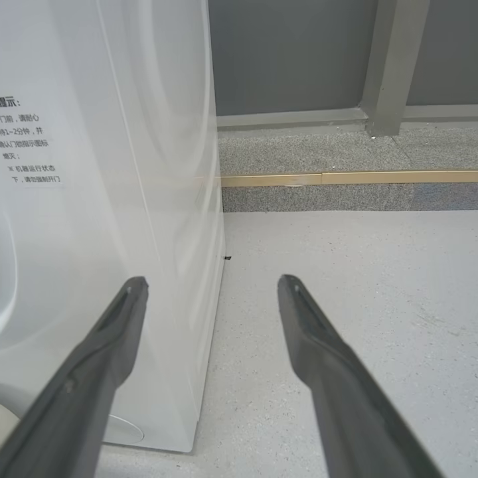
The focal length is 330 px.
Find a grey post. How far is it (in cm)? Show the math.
Pixel: (390, 37)
Opposite edges: (368, 62), (413, 69)
Apparent span = √((413 − 368)² + (69 − 62)²) = 46 px
Physical span ≈ 12.5 cm
Depth = focal length × physical span / apparent span = 330 × 12.5 / 46 = 89.7 cm
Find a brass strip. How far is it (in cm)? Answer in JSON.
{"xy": [463, 174], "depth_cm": 80.8}
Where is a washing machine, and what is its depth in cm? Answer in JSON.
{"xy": [20, 110], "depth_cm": 16.3}
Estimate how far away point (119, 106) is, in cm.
20.1
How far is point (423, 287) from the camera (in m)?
0.67
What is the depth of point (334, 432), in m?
0.07
